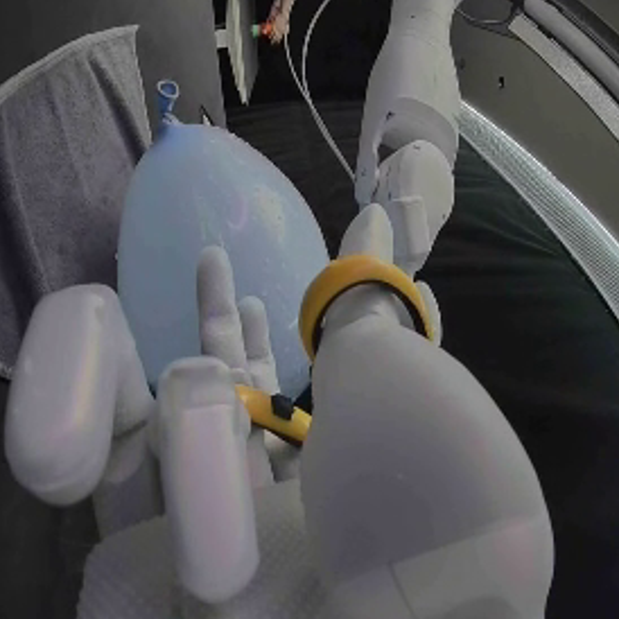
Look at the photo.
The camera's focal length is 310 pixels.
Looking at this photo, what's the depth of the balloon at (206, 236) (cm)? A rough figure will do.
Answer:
17 cm
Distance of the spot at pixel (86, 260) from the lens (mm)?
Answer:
186 mm
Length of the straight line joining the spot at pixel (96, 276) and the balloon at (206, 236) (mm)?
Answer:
102 mm
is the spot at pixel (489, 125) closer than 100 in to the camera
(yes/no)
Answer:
yes
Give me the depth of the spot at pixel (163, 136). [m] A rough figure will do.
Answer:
0.18 m
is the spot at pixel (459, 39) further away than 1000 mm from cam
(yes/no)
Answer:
yes
